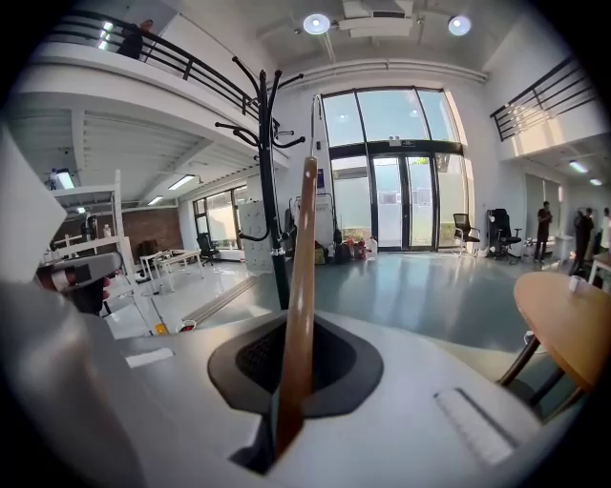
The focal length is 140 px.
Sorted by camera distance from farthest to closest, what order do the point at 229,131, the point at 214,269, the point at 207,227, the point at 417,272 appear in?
the point at 207,227 → the point at 214,269 → the point at 417,272 → the point at 229,131

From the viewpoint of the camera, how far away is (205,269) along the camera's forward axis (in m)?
3.989

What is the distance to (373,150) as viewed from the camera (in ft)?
9.485

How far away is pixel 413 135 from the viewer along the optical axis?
247.5cm

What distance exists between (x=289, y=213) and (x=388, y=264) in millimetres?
2435

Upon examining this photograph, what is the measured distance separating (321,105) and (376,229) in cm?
350.5

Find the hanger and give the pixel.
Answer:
(301, 306)

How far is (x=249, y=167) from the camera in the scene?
3.650 metres

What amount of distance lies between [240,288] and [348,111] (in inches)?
188.32

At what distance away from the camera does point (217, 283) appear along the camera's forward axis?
9.586ft

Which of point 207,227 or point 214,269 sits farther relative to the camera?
point 207,227

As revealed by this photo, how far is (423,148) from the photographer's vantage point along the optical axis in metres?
2.465

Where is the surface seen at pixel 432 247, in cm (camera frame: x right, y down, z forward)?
(314.1, 19.6, 285.9)

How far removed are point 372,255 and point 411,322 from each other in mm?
1907

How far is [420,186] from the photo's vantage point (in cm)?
274.0

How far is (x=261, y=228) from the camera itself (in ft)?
11.395

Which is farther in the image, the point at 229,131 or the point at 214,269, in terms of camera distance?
the point at 214,269

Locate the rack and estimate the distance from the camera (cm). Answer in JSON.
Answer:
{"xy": [272, 192], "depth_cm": 48.4}

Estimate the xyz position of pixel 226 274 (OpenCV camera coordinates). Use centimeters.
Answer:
(-207.3, 92.3, 351.3)
